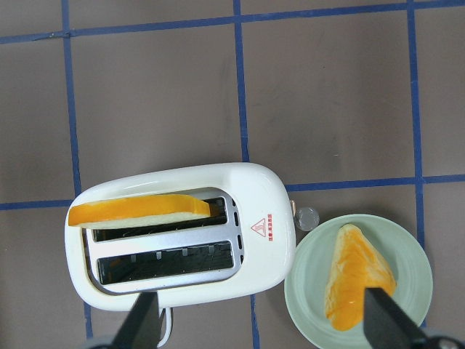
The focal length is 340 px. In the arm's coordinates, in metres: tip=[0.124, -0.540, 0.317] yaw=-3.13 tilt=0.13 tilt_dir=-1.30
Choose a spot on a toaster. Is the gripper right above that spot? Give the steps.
Toaster: at (233, 254)
Where the gripper would land: (253, 238)
Error right in the picture ≈ -0.018 m
Error up in the picture ≈ -0.015 m
Picture right, in the arm's axes = (cos(yaw), sin(yaw)) = (cos(-3.13), sin(-3.13)) = (-1.000, -0.012)
Picture up, in the arm's axes = (-sin(yaw), cos(yaw)) = (0.012, -1.000)
Move = error right × picture right + error up × picture up = -0.018 × (-1.000, -0.012) + (-0.015) × (0.012, -1.000) = (0.018, 0.015) m
New position = tip + move = (0.124, -0.540) + (0.018, 0.015) = (0.142, -0.525) m
Length of the move = √(0.018² + 0.015²) = 0.023 m
Lined up (within 0.02 m)? 0.023 ≥ 0.02, so no
